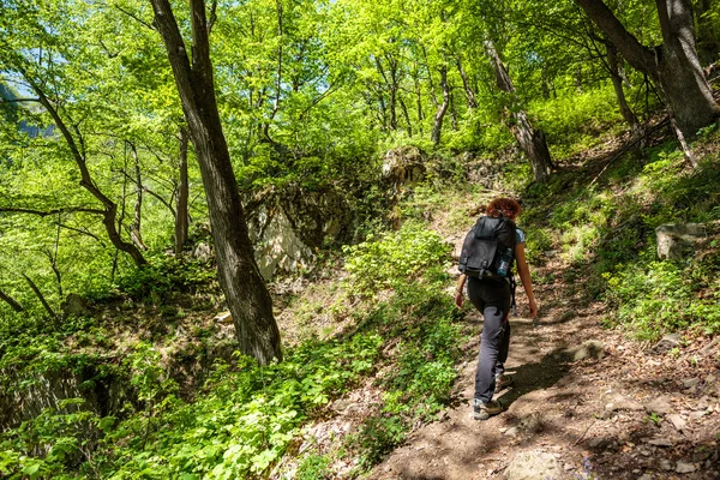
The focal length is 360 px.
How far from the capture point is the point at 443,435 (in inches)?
134

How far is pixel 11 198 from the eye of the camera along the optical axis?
10.0m

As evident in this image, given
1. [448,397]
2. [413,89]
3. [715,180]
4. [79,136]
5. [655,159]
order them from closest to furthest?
[448,397] < [715,180] < [655,159] < [79,136] < [413,89]

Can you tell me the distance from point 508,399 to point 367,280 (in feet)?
20.2

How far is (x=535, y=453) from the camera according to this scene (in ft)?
8.66

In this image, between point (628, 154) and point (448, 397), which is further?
point (628, 154)

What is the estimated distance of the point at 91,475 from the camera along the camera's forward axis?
15.0 feet

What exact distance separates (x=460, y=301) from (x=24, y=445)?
15.3ft

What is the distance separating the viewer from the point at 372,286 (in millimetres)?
9547

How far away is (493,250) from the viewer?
336 cm

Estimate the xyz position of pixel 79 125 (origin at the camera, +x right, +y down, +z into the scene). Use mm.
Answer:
(-9005, -3683, 11562)

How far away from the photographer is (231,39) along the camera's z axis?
43.6 feet

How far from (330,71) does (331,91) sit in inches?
40.4

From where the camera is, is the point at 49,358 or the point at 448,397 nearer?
the point at 448,397

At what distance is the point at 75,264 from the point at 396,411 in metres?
15.5

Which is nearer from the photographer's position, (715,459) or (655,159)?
(715,459)

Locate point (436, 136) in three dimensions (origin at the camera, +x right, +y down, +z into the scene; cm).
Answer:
(328, -447, 1551)

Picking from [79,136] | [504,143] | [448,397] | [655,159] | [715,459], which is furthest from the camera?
[504,143]

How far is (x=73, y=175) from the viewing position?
11.5m

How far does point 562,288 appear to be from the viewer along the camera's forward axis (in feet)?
20.8

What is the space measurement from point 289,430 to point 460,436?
1950 mm

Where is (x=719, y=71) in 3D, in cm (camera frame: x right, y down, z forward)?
(894, -419, 895)

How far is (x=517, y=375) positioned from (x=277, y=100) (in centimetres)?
1293
